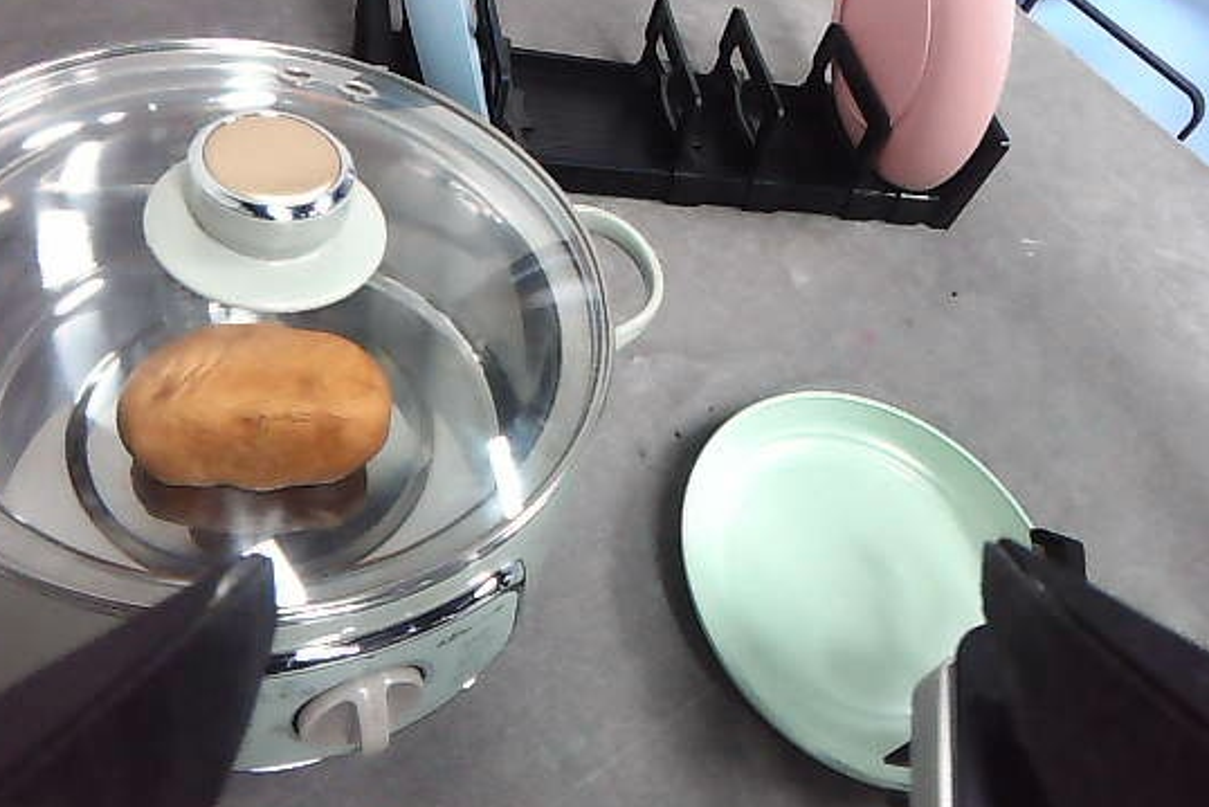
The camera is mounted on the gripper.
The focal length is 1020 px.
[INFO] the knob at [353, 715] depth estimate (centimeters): 30
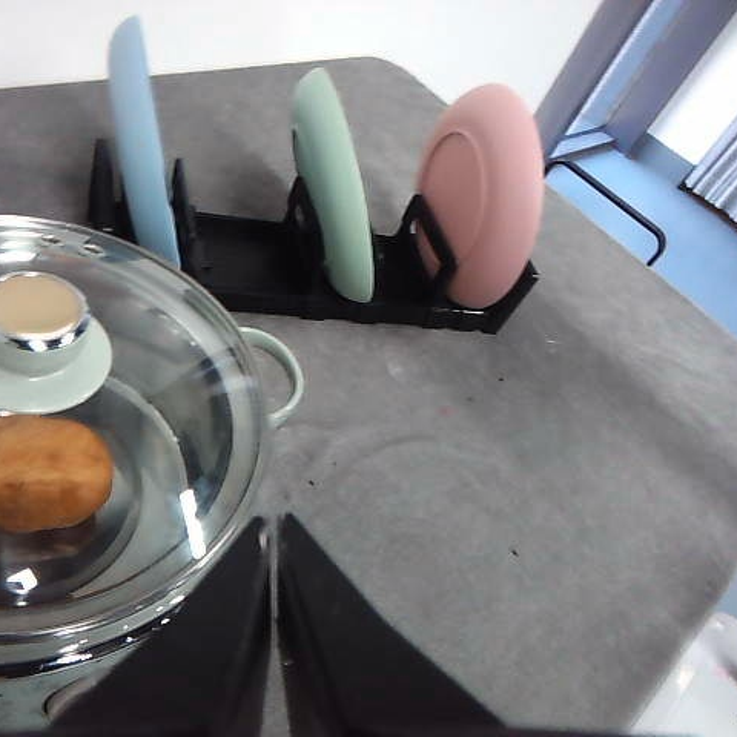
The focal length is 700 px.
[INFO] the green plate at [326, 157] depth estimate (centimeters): 53
